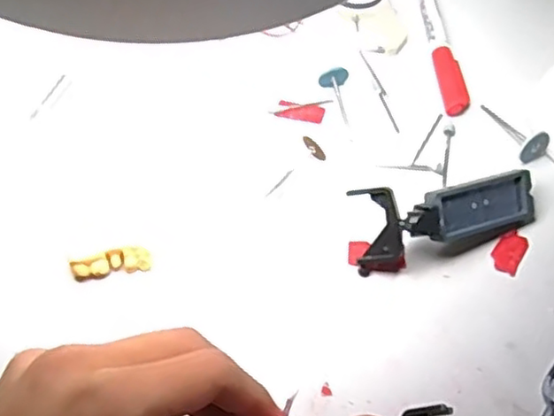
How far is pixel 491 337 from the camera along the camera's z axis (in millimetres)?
313

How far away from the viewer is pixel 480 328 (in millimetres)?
316

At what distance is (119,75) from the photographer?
1.277 ft

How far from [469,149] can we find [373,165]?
0.192ft

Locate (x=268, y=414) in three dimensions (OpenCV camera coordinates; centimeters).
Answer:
(-0.3, 7.9, 24.6)

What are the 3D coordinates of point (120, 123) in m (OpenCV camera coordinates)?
(-0.094, -0.051, 0.388)

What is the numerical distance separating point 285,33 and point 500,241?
19.4 cm

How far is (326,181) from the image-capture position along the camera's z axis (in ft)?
1.162

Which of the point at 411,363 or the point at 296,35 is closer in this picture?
the point at 411,363

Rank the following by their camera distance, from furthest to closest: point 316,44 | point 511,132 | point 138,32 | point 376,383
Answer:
point 316,44, point 511,132, point 376,383, point 138,32

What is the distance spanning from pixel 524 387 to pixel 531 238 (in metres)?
0.085

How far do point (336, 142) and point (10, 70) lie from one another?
0.203m

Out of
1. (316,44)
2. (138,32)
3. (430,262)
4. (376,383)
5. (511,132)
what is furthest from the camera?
(316,44)

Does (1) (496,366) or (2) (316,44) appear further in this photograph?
(2) (316,44)

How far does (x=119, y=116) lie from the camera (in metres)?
0.389

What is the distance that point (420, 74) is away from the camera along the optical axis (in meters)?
0.406

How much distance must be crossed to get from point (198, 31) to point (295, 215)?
18.8 cm

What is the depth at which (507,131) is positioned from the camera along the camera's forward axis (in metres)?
0.382

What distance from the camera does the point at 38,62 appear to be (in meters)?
0.388

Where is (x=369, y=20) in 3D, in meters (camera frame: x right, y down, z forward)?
(0.062, -0.126, 0.431)

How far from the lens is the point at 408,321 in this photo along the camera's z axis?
1.047ft

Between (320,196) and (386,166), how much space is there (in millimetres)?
46

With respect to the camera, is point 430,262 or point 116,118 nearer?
point 430,262
